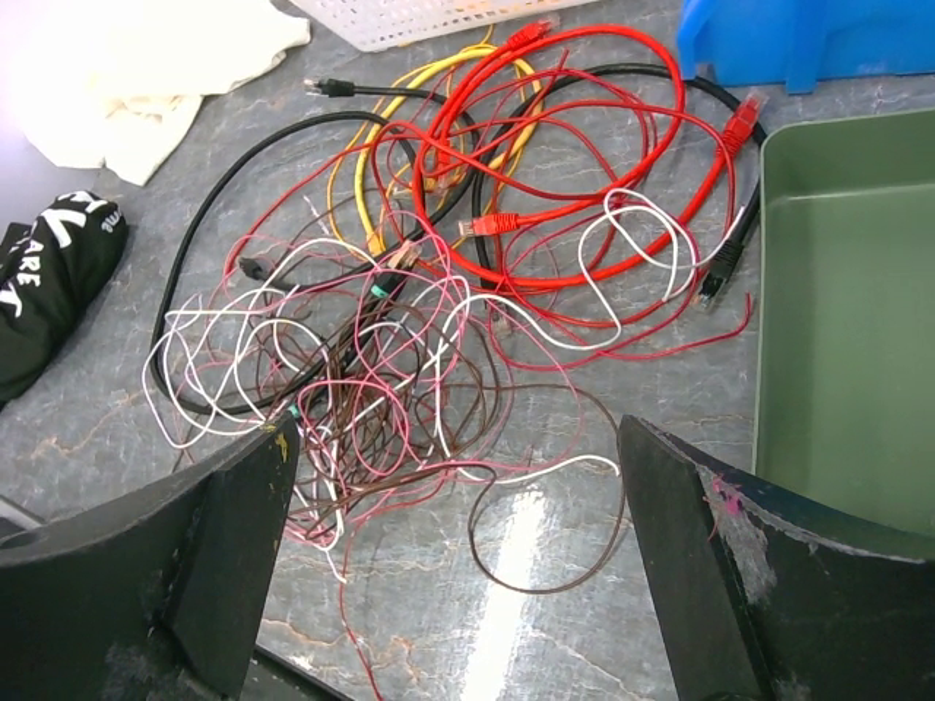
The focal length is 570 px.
Is the claim 'the green tray seen at x=845, y=402 is not on the left side of the photo' correct?

Yes.

For the green tray seen at x=845, y=402 to come early in a sideways sweep across the picture, which side should the sweep start on, left or right?

Right.

Should the camera pan right to bring the blue bin seen at x=794, y=43 to the centre of the shot?

Yes.

